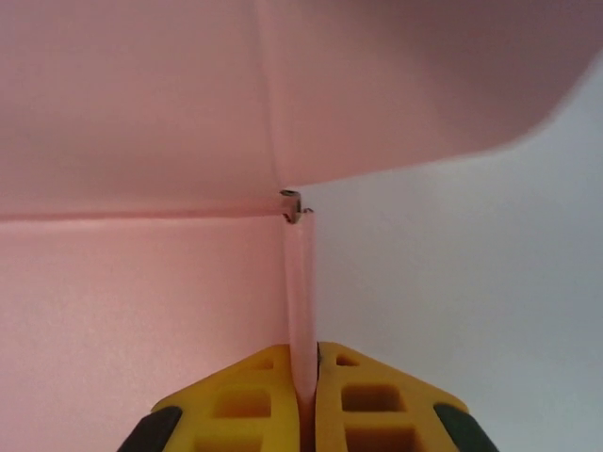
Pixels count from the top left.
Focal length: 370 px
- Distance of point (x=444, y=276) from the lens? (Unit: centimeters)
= 9.8
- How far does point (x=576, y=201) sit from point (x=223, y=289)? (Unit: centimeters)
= 9.5
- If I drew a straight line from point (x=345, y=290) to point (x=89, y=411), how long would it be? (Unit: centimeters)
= 8.0
